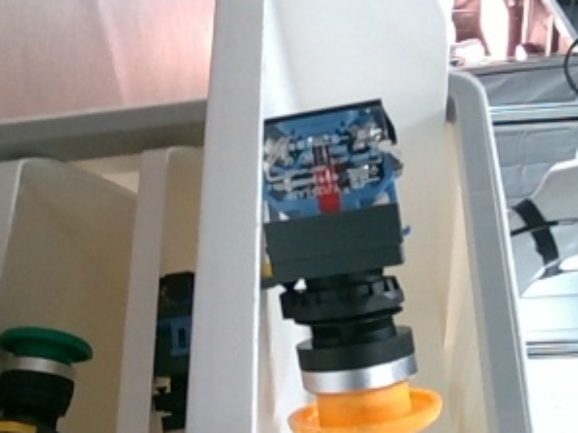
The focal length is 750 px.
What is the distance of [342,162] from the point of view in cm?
19.1

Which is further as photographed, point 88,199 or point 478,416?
point 88,199

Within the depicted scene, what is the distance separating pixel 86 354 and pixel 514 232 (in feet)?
2.036

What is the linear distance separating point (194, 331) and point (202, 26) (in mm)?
1058

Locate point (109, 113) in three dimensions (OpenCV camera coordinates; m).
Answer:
(-0.077, -0.044, 0.321)

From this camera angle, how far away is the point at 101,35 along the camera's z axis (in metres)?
0.701

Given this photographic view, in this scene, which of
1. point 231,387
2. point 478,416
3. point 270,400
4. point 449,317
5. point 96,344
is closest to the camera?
point 231,387

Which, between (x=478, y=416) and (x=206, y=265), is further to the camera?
(x=478, y=416)

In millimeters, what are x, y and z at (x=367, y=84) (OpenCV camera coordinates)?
(28, -48, 274)

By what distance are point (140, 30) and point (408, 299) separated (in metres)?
0.599

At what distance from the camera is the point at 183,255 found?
12.16 inches

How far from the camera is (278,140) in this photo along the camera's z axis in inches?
7.63

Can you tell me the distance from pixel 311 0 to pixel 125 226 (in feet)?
0.515

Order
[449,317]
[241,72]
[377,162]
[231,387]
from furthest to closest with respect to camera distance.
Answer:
[449,317] > [377,162] > [241,72] > [231,387]

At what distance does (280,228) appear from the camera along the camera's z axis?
186 millimetres

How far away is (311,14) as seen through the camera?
249mm

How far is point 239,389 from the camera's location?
0.443ft

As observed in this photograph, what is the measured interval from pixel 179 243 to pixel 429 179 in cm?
10.5

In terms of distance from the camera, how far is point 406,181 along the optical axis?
0.307 metres

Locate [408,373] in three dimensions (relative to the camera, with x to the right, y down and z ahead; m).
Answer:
(0.031, 0.041, 0.198)

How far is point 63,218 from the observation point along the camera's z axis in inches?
13.75

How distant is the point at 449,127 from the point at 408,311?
0.078 metres

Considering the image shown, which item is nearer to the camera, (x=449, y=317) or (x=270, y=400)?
(x=270, y=400)
